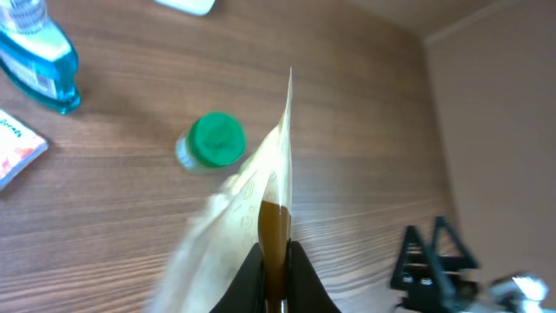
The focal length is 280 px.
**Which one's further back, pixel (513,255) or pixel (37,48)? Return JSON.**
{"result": "pixel (513,255)"}

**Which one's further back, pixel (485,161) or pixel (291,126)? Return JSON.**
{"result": "pixel (485,161)"}

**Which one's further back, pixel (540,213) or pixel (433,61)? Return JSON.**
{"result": "pixel (433,61)"}

